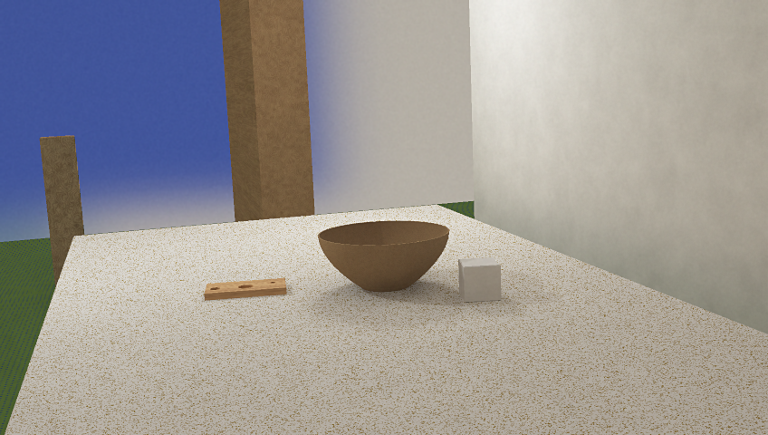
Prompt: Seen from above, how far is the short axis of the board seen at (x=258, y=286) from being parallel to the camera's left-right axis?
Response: Approx. 82°

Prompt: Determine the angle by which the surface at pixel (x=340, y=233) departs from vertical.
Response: Approx. 15°

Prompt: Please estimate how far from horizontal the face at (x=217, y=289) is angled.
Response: Approx. 2°

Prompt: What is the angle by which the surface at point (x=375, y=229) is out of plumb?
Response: Approx. 16°

